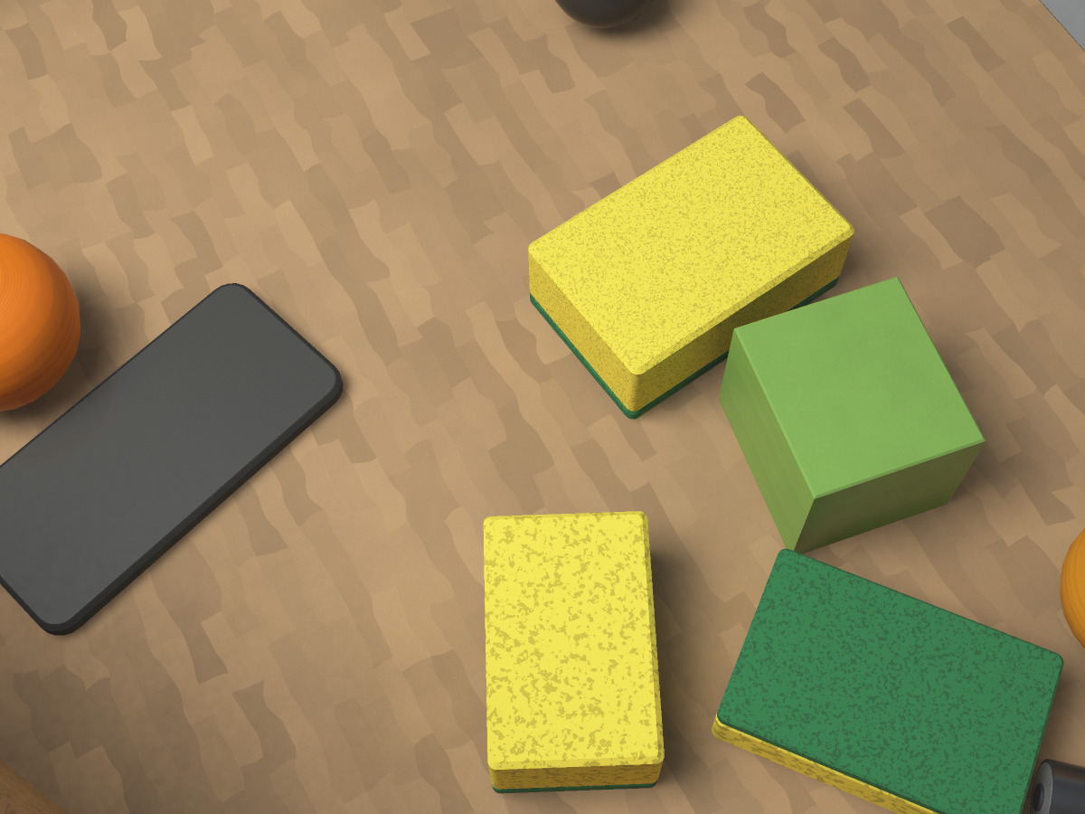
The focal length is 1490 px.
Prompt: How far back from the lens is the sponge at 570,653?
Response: 19.3 inches

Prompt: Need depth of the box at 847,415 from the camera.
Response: 20.0 inches

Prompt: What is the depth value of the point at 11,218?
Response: 24.1 inches

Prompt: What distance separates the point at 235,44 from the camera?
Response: 25.7 inches

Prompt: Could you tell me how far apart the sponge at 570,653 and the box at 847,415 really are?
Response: 4.9 inches

